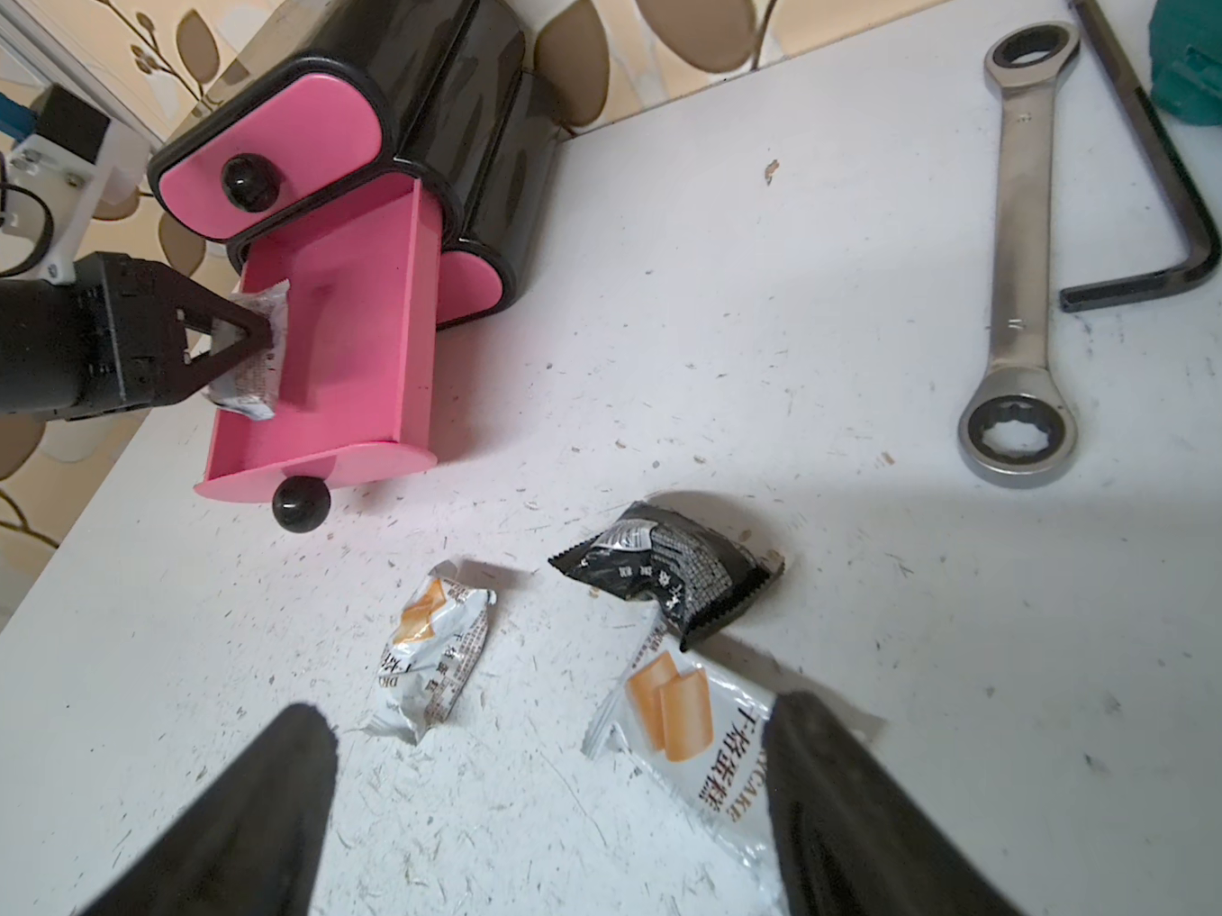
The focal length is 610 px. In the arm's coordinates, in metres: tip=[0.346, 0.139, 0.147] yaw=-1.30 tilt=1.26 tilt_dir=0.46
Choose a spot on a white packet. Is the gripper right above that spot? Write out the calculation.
White packet: at (688, 736)
Where the gripper would land: (765, 858)
Error right in the picture ≈ -0.018 m
Error up in the picture ≈ 0.033 m
Picture right, in the arm's axes = (cos(yaw), sin(yaw)) = (cos(-1.30), sin(-1.30)) = (0.267, -0.964)
Picture up, in the arm's axes = (-sin(yaw), cos(yaw)) = (0.964, 0.267)
Move = error right × picture right + error up × picture up = -0.018 × (0.267, -0.964) + 0.033 × (0.964, 0.267) = (0.027, 0.026) m
Target = tip + move = (0.346, 0.139) + (0.027, 0.026) = (0.373, 0.165) m
Distance to move = √(0.027² + 0.026²) = 0.037 m
Lined up (within 0.02 m)? 0.037 ≥ 0.02, so no
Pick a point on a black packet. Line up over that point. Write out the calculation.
Black packet: at (668, 577)
Where the gripper would land: (765, 858)
Error right in the picture ≈ -0.015 m
Error up in the picture ≈ 0.083 m
Picture right, in the arm's axes = (cos(yaw), sin(yaw)) = (cos(-1.30), sin(-1.30)) = (0.267, -0.964)
Picture up, in the arm's axes = (-sin(yaw), cos(yaw)) = (0.964, 0.267)
Move = error right × picture right + error up × picture up = -0.015 × (0.267, -0.964) + 0.083 × (0.964, 0.267) = (0.076, 0.037) m
Target = tip + move = (0.346, 0.139) + (0.076, 0.037) = (0.422, 0.176) m
Distance to move = √(0.076² + 0.037²) = 0.085 m
Lined up to begin with (within 0.02 m)? 0.085 ≥ 0.02, so no
